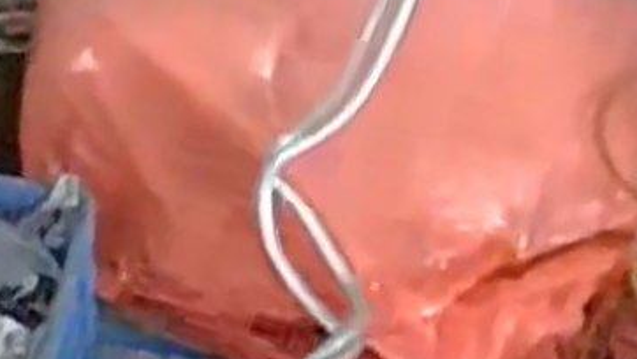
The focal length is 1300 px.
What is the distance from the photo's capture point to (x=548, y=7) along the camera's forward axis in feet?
5.404

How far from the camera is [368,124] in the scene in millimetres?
1598

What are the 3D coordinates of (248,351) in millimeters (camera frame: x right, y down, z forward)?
(-85, 209, 1576)

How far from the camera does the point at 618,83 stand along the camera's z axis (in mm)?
1650

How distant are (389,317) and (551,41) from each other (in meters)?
0.410

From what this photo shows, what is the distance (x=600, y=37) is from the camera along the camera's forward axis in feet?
5.450

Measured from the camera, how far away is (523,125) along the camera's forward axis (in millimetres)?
1615

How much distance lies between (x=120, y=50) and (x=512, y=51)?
484mm

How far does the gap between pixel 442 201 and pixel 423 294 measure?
135 mm

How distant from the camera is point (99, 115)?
155.6cm

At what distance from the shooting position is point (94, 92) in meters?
1.554

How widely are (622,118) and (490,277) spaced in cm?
27.0

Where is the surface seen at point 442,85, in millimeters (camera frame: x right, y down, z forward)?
(151, -115, 1608)

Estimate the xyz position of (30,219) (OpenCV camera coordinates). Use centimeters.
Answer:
(-31.9, 4.4, 142.1)

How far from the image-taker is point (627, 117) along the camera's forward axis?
163.6 centimetres

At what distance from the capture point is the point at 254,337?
1.582 meters

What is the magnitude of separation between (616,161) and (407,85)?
0.271 m

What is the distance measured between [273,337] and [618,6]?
0.604 meters
